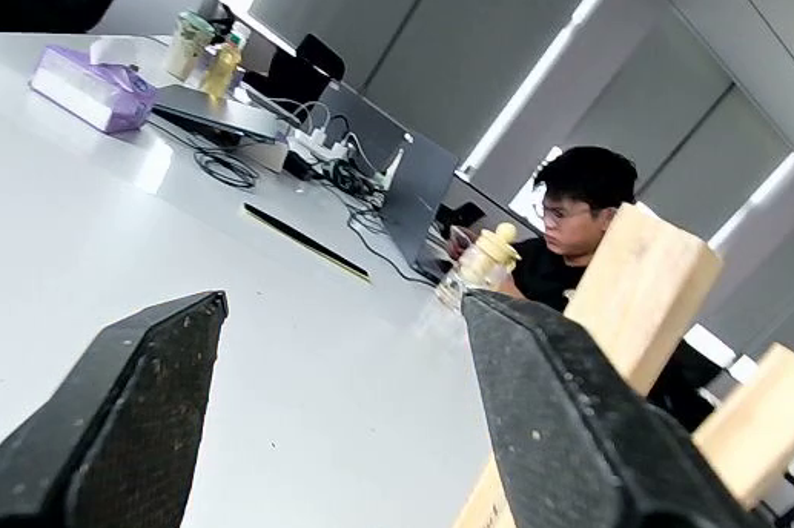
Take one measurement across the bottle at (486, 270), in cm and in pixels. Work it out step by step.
True size: about 8.6 cm
Edge pixels: (463, 252), (501, 282)
Size in the image = sqrt((501 - 463)^2 + (282 - 252)^2) = 48 px
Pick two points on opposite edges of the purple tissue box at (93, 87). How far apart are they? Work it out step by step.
True size: about 6.6 cm
Edge pixels: (80, 115), (105, 64)
Size in the image = sqrt((105 - 80)^2 + (115 - 64)^2) = 57 px
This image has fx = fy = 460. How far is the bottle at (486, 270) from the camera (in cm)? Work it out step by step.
Distance = focal length * true size / size in the image = 460 * 8.6 / 48 = 82.4 cm
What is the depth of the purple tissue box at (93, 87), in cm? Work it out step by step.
Distance = focal length * true size / size in the image = 460 * 6.6 / 57 = 53.3 cm
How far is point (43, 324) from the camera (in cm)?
26.3
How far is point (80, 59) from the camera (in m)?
0.536
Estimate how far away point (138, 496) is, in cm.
6.5
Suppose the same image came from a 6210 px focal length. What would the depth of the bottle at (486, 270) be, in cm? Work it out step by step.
Distance = focal length * true size / size in the image = 6210 * 8.6 / 48 = 1112.6 cm
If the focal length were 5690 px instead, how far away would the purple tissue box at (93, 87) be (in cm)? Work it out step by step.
Distance = focal length * true size / size in the image = 5690 * 6.6 / 57 = 658.8 cm
